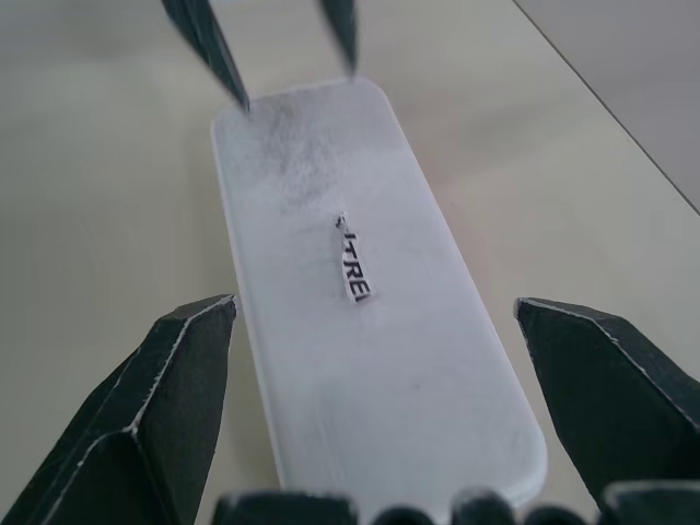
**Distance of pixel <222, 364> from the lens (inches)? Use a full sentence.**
Relative to the camera, pixel <222, 364> sits at a depth of 3.6 inches.

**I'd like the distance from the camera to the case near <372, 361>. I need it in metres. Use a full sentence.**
The case near <372, 361> sits 0.173 metres from the camera.

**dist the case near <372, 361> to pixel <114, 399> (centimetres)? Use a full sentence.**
Measured in 3D, the distance from the case near <372, 361> to pixel <114, 399> is 12.3 centimetres.

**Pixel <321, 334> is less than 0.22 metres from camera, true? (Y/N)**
Y

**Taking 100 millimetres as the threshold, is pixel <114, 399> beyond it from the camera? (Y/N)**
N

